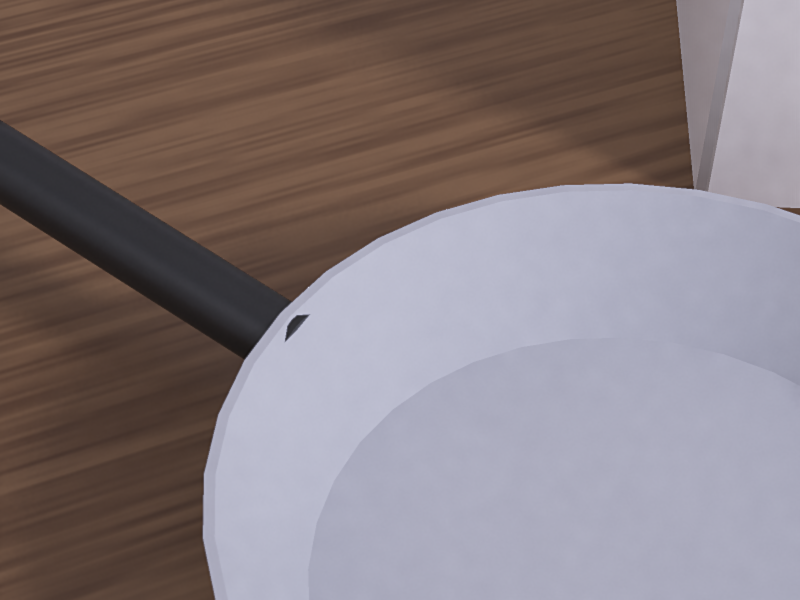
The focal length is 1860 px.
Q: Give me the range from the camera to the surface at (551, 507).
A: 54 cm.
Q: how far away is the surface at (773, 508) from the camera in this shot
A: 54 cm.
Q: How far does the surface at (350, 321) lie from the point of view of this shot?
A: 55 cm.
Q: I want to know how far the surface at (265, 508) is from the camera.
A: 51 cm.
